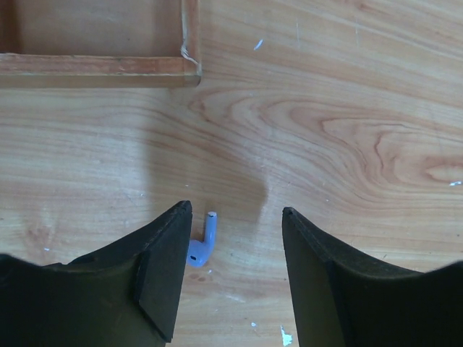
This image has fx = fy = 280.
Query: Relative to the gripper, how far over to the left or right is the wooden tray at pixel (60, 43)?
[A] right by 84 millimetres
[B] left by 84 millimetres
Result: B
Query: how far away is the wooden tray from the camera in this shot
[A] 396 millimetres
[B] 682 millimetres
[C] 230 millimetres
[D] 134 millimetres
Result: D
